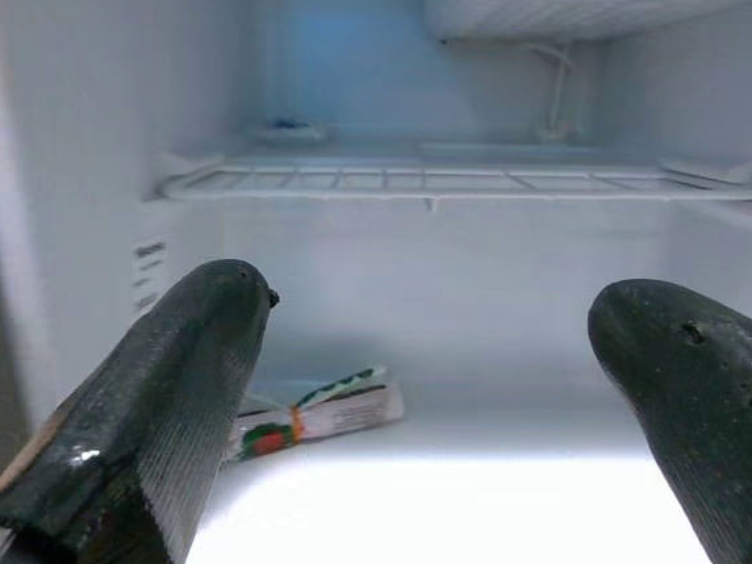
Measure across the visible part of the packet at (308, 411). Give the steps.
Physical size: about 3.2 cm
Edges: (304, 395), (315, 440)
Apparent size = sqrt((315 - 304)^2 + (440 - 395)^2) = 46 px
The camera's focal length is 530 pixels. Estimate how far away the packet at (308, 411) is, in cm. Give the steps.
Distance = focal length * physical size / apparent size = 530 * 3.2 / 46 = 36.9 cm
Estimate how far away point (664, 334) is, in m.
0.080
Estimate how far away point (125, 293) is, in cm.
27.0
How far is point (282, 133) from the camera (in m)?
0.487
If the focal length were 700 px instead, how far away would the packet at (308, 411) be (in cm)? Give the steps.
Distance = focal length * physical size / apparent size = 700 * 3.2 / 46 = 48.7 cm
